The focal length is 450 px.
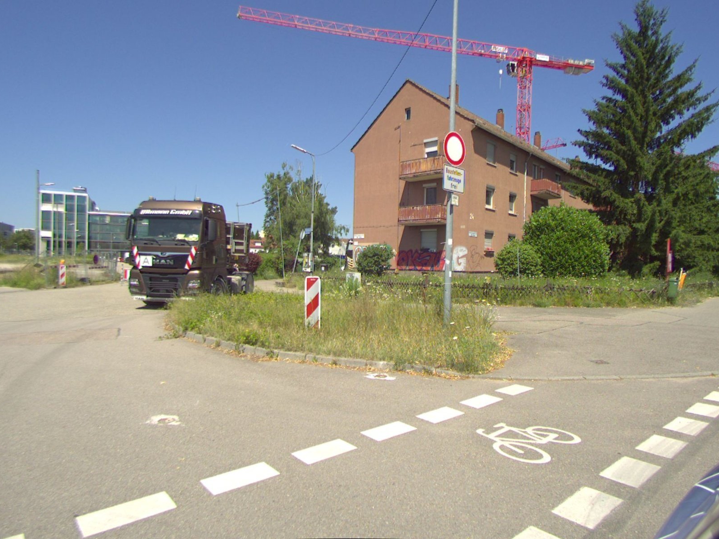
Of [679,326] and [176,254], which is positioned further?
[176,254]

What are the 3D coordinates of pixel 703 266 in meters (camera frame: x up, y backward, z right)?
(0.21, -26.60, 20.24)

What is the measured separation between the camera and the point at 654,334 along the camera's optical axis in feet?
29.5

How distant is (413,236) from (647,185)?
15237 millimetres

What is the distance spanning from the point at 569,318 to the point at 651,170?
22023 millimetres

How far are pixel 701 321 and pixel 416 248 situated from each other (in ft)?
59.9

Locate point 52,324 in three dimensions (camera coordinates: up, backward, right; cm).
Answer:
(-125, -1031, -718)

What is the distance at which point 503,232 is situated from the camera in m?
29.8

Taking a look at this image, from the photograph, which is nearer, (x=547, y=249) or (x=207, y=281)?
(x=207, y=281)

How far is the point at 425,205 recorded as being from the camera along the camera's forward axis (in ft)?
87.0

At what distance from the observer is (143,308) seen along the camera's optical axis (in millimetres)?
12038

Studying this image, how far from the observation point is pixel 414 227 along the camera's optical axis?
2845cm

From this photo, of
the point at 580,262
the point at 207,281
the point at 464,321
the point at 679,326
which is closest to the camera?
the point at 464,321

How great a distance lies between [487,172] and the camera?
27.9 metres

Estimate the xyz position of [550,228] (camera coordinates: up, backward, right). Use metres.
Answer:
(2.31, -26.49, 11.27)

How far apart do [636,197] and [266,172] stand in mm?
38941

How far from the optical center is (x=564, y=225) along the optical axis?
26.1m

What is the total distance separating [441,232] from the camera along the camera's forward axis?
88.9 ft

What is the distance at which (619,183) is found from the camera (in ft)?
95.6

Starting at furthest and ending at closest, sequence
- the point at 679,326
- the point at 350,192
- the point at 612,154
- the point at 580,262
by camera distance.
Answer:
1. the point at 350,192
2. the point at 612,154
3. the point at 580,262
4. the point at 679,326

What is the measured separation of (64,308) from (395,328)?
1174 centimetres

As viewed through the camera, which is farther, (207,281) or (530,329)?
(207,281)

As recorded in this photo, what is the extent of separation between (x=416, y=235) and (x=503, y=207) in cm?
643
